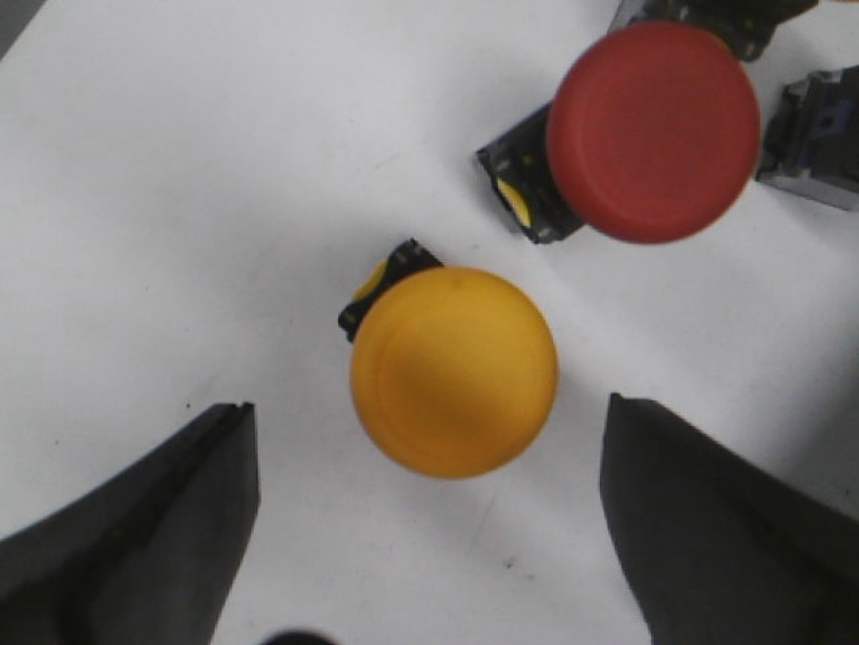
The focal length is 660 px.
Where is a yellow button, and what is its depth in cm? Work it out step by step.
Pixel: (454, 371)
Opposite edges: (381, 451), (508, 282)
Size in pixels = sqrt((508 - 381)^2 + (451 - 282)^2) = 211 px
Physical size: about 3.8 cm
Distance from the camera = focal length * physical size / size in pixels = 660 * 3.8 / 211 = 11.9 cm
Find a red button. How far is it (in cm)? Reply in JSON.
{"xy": [652, 128], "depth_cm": 11.8}
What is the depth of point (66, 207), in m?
0.182
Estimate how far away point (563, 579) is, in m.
0.207
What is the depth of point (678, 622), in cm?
9.2
